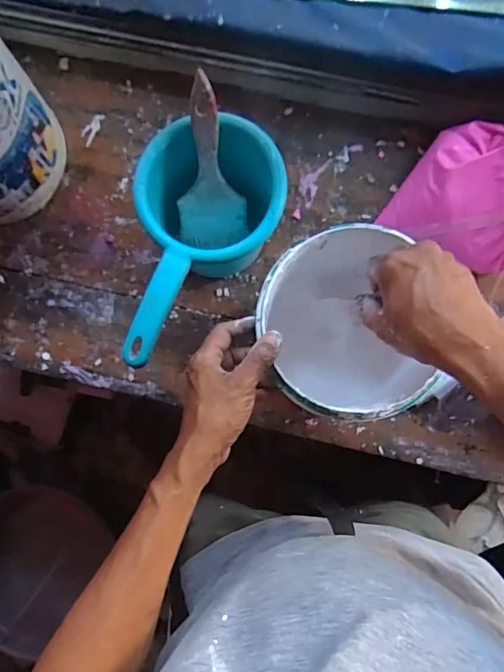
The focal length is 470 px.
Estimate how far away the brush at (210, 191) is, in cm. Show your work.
Edge pixels: (201, 68), (215, 249)
Physical size across the line of sight ≈ 19.0 cm
Size in the image = √((215 - 201)² + (249 - 68)²) = 182 px
Depth = focal length · physical size / size in the image = 470 · 19.0 / 182 = 49.1 cm
